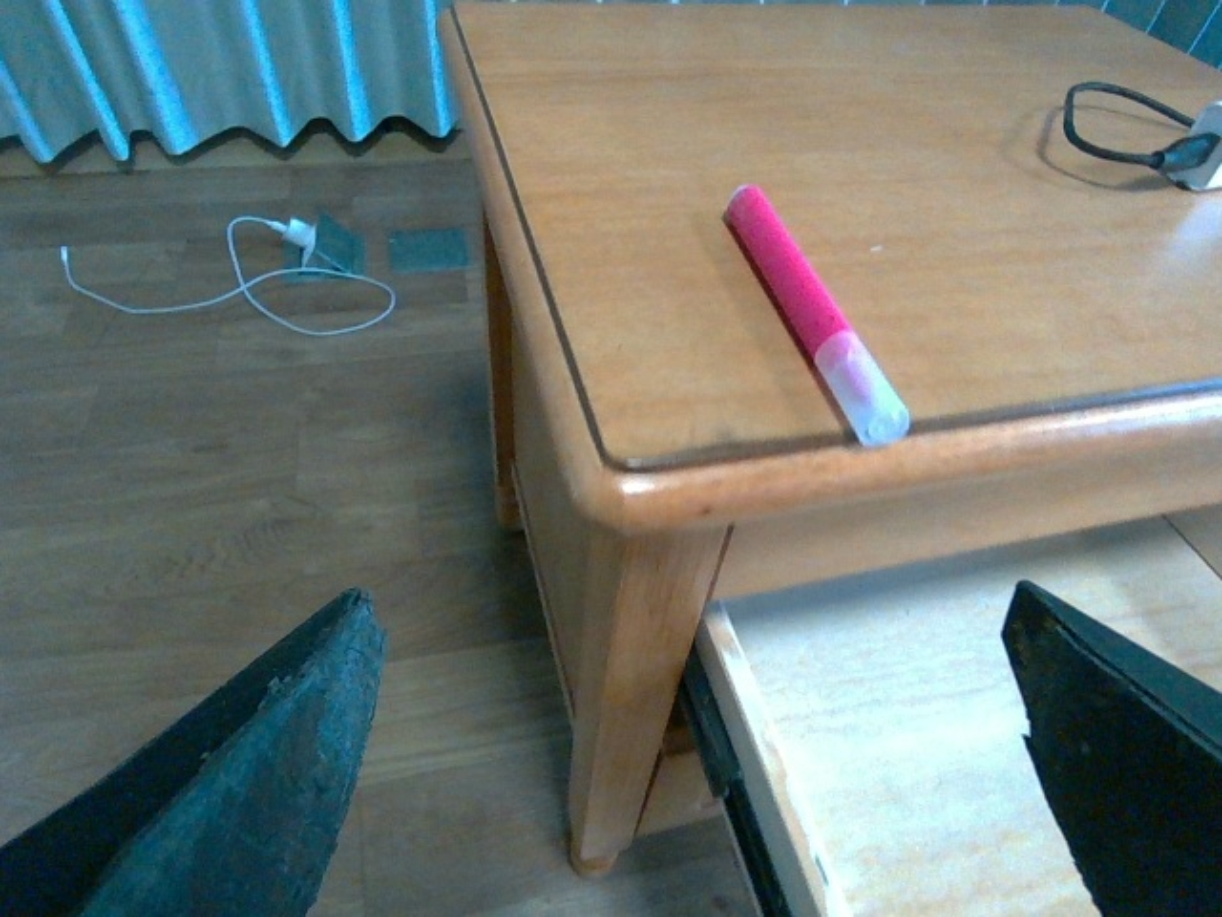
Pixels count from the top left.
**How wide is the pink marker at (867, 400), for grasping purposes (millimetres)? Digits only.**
16

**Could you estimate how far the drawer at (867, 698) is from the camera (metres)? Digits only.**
0.392

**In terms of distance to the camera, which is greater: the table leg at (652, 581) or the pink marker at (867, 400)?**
table leg

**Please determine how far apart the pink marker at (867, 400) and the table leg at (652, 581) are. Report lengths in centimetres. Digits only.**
9.8

